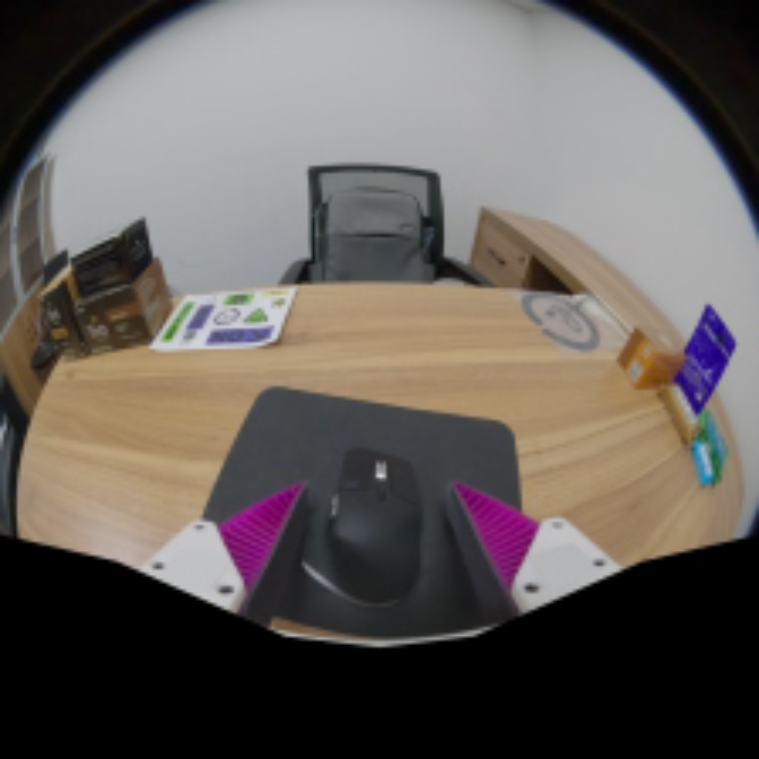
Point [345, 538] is 0.045 metres above the table.
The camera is 0.224 metres above the table.
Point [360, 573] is 0.035 metres above the table.
